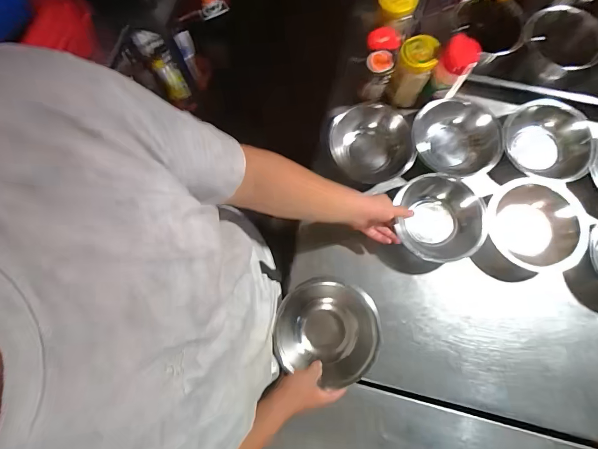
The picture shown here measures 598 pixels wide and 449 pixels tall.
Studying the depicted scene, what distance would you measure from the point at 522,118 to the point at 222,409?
851 mm

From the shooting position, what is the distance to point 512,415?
2.209 feet

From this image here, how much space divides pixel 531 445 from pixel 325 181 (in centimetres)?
64.5

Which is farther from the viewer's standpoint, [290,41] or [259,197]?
[290,41]

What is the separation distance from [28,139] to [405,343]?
707 millimetres

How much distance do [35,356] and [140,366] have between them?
0.224 feet

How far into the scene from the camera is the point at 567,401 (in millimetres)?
676

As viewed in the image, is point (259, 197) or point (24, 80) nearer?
point (24, 80)

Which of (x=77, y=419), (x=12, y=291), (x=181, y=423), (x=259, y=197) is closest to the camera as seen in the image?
(x=12, y=291)

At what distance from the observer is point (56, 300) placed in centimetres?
19.5

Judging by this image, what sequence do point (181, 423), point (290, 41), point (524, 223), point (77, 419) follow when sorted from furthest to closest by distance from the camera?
point (290, 41) > point (524, 223) > point (181, 423) > point (77, 419)

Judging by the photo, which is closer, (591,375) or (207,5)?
(591,375)

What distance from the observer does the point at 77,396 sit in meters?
0.20

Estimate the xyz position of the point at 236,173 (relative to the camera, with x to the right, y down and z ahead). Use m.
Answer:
(-0.080, -0.065, 0.435)

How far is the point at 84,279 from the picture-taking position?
209 mm

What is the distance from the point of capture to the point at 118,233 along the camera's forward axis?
234mm

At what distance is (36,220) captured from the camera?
0.646 ft

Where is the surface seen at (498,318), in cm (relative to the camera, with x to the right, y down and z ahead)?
(41.9, 19.7, 72.0)

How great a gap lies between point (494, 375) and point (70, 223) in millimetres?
783

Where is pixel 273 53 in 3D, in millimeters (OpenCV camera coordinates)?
(-106, -700, 1406)

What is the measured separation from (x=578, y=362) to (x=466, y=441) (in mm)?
279

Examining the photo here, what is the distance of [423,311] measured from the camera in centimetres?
72.6

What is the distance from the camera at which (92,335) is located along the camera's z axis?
0.21m
